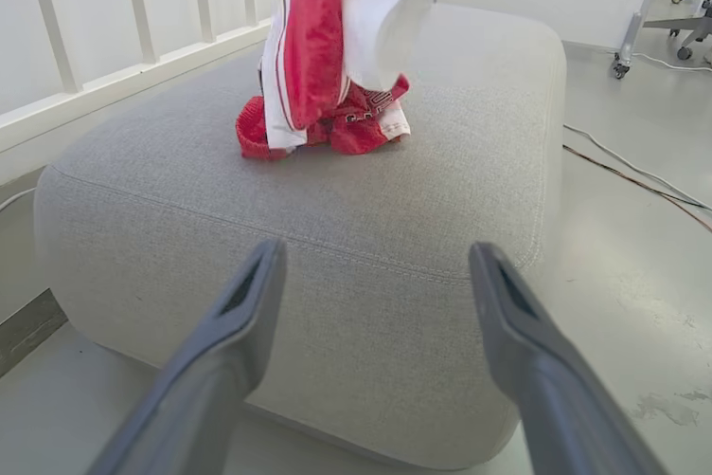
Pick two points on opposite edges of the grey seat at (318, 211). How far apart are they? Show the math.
Physical size ≈ 47.9 cm
Edge pixels: (59, 159), (546, 257)
Apparent size = √((546 - 59)² + (257 - 159)²) = 497 px
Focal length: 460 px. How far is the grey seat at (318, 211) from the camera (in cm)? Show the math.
Distance = focal length · physical size / apparent size = 460 · 47.9 / 497 = 44.3 cm
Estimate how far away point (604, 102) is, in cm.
182.1
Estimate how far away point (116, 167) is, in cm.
44.5
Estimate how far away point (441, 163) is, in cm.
44.9
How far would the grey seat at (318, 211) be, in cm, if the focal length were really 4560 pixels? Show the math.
Distance = focal length · physical size / apparent size = 4560 · 47.9 / 497 = 439.5 cm
